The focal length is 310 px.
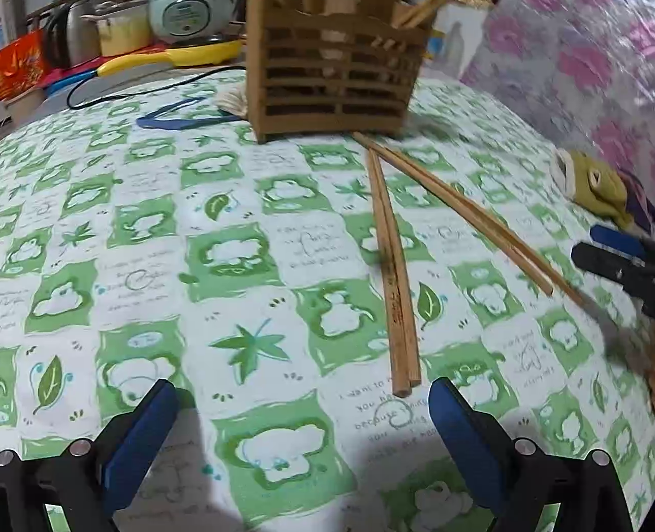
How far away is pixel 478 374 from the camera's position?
13.2cm

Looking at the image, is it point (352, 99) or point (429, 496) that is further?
point (352, 99)

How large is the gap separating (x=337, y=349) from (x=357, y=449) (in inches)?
1.73

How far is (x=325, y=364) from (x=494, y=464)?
79 mm

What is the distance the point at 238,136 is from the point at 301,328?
0.186 metres

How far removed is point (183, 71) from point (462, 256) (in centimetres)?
51.6

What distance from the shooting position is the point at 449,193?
0.228 metres

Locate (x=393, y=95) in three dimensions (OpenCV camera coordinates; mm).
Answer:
(63, -158, 254)

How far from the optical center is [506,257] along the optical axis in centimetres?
19.4

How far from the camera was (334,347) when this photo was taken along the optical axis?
0.131 metres

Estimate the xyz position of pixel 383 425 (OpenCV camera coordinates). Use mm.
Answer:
(23, 62, 111)

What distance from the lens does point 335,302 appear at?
0.482 ft

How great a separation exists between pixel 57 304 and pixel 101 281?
0.029 metres

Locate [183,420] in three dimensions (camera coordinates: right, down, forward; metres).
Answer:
(-0.054, 0.057, 0.098)

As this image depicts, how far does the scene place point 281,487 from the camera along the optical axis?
8.8 centimetres

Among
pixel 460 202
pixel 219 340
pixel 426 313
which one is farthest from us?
pixel 460 202

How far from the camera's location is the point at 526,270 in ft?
0.621

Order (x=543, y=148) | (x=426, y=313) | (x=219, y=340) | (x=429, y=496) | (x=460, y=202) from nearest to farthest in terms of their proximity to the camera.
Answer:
1. (x=429, y=496)
2. (x=219, y=340)
3. (x=426, y=313)
4. (x=460, y=202)
5. (x=543, y=148)

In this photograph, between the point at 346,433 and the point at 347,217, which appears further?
the point at 347,217

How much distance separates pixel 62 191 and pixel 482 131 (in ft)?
1.543

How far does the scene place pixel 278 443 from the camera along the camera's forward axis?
0.099m

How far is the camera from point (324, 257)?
165 millimetres

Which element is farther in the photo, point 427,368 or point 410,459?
point 427,368
